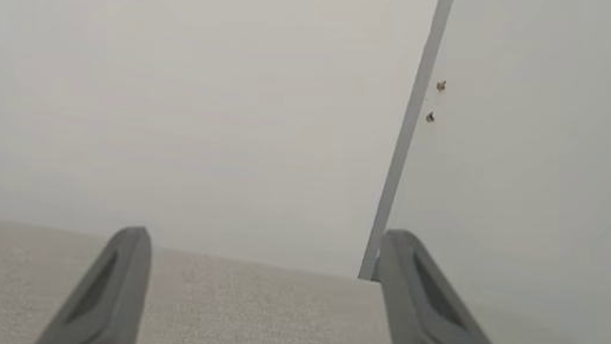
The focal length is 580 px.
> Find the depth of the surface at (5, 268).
37.6 cm, roughly.
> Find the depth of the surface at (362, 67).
58.9 cm, roughly.
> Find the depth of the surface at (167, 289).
39.5 cm, roughly.
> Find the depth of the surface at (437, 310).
8.9 cm, roughly.
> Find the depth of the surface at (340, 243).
67.4 cm, roughly.
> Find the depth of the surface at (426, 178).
67.0 cm, roughly.
